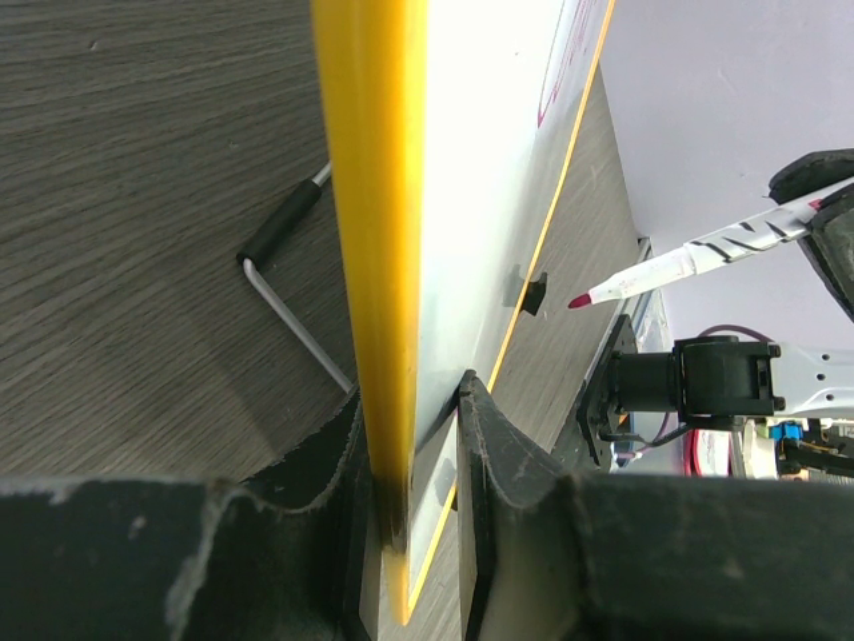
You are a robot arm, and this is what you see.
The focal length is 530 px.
1. Estimate the distance from the fingertips to the marker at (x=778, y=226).
About 108 mm from the marker.
